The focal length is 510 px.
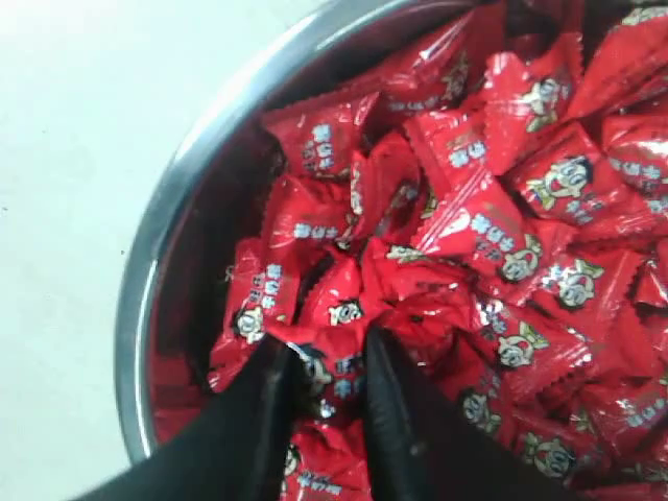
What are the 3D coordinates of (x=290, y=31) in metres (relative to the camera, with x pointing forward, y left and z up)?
(0.117, 0.009, 0.045)

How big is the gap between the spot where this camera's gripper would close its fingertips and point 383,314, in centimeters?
3.9

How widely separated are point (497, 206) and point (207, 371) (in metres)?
0.106

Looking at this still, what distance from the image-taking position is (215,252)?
157mm

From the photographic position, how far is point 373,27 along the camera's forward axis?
119 millimetres

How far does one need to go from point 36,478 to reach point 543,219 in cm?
20.5

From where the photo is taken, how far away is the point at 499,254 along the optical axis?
145mm

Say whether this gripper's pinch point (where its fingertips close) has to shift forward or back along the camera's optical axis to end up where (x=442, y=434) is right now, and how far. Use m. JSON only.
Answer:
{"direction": "back", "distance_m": 0.052}

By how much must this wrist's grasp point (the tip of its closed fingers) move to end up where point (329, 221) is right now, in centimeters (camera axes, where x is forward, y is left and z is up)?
(2.5, 0.0, 3.4)

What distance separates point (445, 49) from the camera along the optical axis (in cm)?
13.2

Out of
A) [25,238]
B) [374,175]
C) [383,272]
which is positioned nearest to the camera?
[374,175]

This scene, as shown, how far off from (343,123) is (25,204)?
109 mm

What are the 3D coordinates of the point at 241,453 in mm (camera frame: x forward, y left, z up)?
(64, 11, -28)

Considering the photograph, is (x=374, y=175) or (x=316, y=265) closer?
(x=374, y=175)

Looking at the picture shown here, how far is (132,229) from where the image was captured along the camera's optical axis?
0.554 feet

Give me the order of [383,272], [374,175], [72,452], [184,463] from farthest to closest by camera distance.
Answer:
[72,452], [383,272], [374,175], [184,463]

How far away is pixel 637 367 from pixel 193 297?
5.56 inches

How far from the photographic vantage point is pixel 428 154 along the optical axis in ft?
0.459

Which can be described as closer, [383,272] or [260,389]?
[260,389]

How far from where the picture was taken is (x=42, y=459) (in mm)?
195

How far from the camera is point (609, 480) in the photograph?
0.563ft

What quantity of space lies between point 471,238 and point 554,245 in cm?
2.9

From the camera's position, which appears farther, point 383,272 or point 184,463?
point 383,272

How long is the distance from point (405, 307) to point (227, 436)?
9.1 cm

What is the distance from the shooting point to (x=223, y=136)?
123 mm

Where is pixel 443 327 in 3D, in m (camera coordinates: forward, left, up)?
(0.153, -0.033, -0.029)

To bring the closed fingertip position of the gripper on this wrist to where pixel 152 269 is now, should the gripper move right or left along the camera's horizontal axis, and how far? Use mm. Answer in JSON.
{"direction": "left", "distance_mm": 46}
